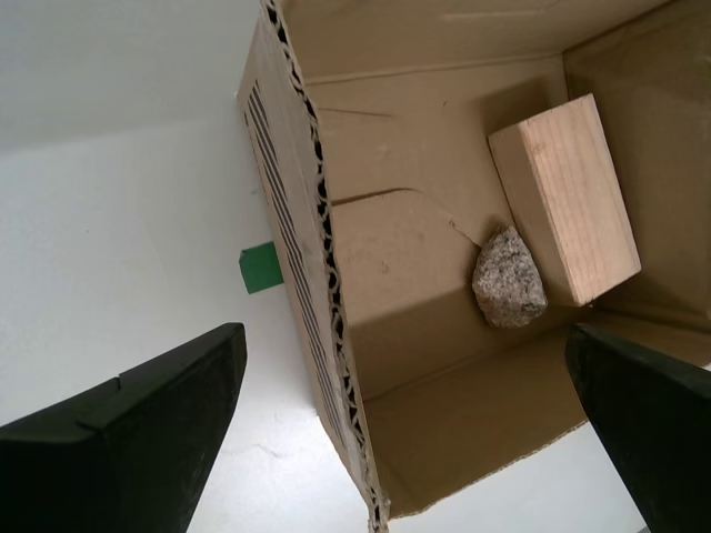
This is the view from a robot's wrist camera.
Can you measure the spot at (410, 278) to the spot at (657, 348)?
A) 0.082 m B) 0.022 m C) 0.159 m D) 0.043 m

C)

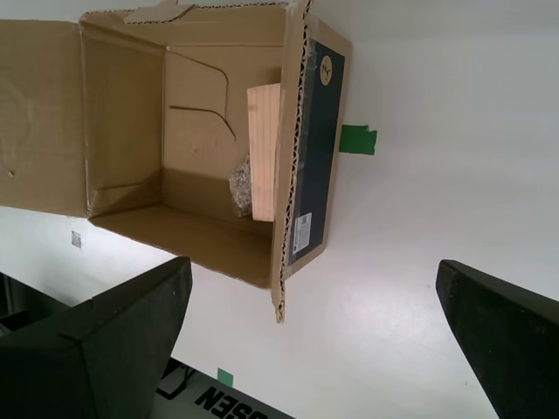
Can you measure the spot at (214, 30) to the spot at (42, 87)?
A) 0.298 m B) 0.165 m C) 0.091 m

B)

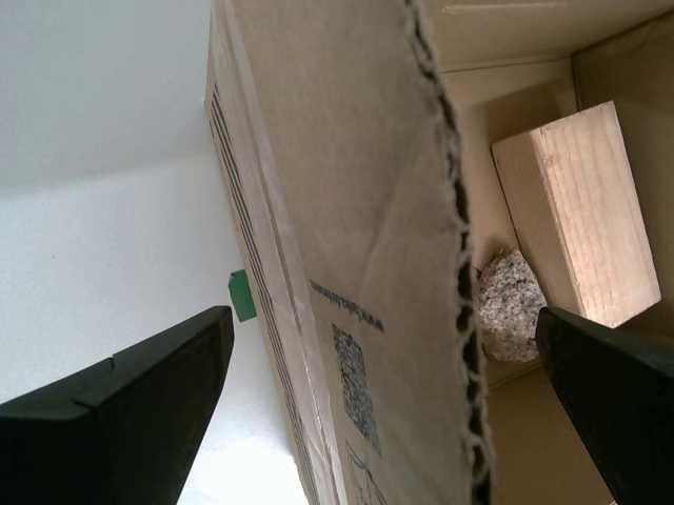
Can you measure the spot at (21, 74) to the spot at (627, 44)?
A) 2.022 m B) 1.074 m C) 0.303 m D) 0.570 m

C)

